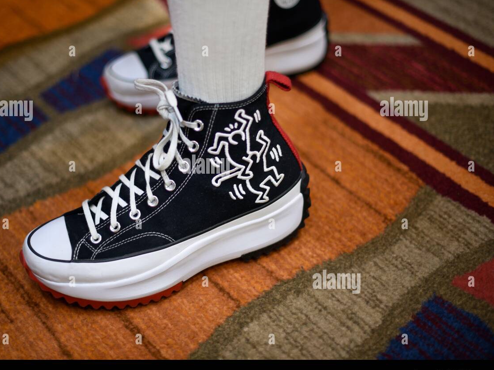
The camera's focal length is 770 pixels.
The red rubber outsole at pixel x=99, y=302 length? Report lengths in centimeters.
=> approx. 15 centimetres
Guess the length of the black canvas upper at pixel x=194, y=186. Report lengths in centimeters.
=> approx. 23 centimetres
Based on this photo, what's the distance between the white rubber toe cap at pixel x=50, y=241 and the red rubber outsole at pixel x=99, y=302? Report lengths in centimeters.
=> approx. 8 centimetres
